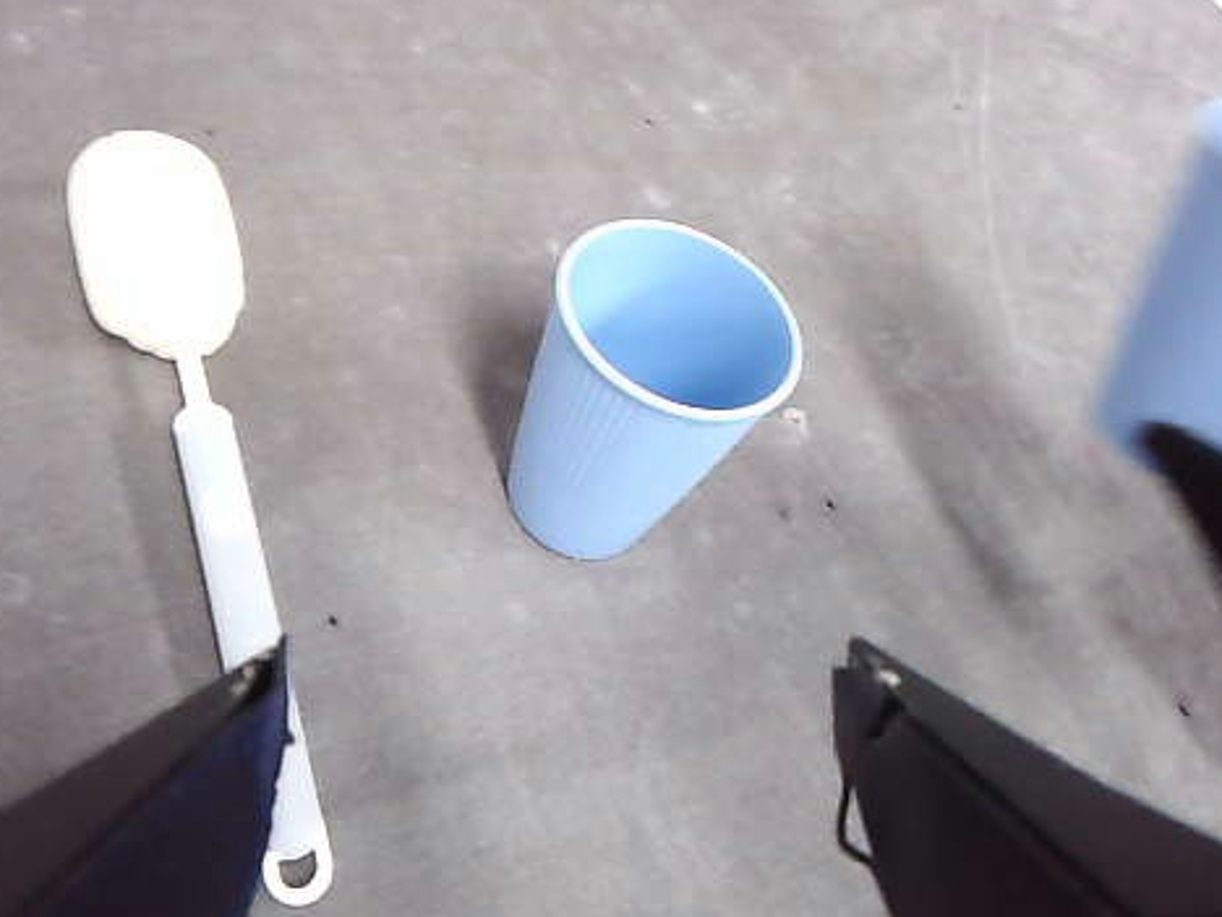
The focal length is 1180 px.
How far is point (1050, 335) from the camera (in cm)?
62.9
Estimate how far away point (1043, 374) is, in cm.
60.6
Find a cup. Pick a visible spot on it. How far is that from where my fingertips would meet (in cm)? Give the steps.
Where the fingertips would meet: at (575, 730), depth ≈ 12.3 cm
Cup: at (669, 346), depth ≈ 44.1 cm
Forward = object depth − fingertip depth = 44.1 − 12.3 = 31.8 cm
Right of the fingertips ≈ 3.8 cm
Down from the fingertips ≈ -6.7 cm
Straight-line distance = √(forward² + right² + down²) = √(31.8² + 3.8² + (-6.7)²) = 32.7 cm
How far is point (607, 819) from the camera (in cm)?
38.5
